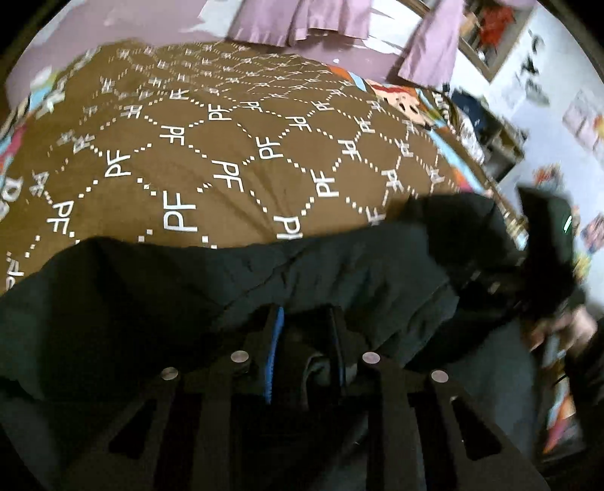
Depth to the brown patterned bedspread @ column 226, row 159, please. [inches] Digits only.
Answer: 7.6
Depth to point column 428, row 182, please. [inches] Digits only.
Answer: 11.5
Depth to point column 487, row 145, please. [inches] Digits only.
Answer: 35.8
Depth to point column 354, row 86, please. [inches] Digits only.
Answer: 13.8
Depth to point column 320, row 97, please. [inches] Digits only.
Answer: 12.1
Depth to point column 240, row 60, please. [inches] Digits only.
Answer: 16.6
